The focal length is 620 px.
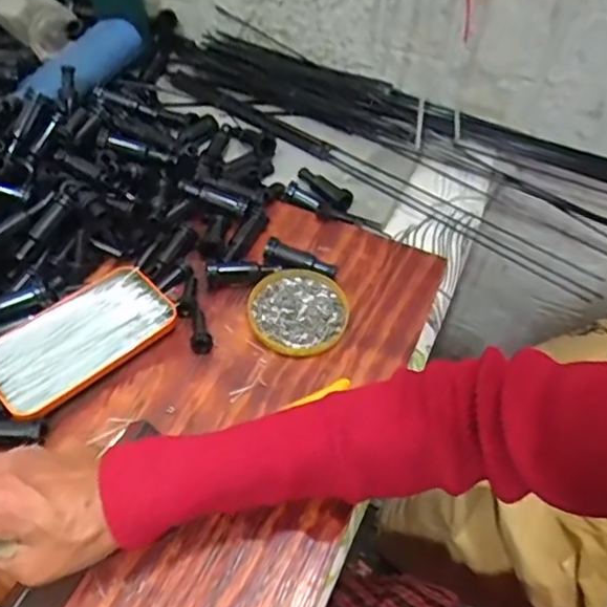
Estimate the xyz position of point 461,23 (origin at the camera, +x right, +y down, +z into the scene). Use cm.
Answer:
(16.7, -29.6, 66.2)

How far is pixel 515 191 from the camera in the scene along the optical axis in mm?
704

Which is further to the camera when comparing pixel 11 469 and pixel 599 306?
pixel 599 306

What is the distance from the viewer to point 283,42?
745 millimetres

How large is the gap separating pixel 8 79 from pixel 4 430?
14.69 inches

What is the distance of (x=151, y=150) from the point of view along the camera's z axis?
23.52 inches

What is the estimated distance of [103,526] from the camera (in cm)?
35.0

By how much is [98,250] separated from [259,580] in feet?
1.029

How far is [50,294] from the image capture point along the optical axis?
1.652 ft

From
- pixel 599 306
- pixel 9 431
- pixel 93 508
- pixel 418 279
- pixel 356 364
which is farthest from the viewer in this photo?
pixel 599 306

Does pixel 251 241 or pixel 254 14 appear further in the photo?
pixel 254 14

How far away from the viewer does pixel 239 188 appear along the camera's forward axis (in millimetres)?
597

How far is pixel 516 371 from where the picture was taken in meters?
0.365

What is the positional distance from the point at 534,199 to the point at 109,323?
1.567ft

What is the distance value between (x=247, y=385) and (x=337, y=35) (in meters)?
0.449

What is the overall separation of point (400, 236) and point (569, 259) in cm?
29.9

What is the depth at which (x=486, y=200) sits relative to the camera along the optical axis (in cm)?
67.6

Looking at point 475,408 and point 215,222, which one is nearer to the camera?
point 475,408

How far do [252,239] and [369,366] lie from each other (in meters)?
0.166

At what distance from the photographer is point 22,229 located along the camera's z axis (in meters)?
0.528

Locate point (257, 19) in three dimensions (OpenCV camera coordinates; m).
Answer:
(-0.055, -0.337, 0.742)

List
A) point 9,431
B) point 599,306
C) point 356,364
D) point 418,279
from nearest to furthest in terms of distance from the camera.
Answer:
point 9,431 → point 356,364 → point 418,279 → point 599,306

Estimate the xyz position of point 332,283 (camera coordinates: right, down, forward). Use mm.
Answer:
(26, -18, 551)
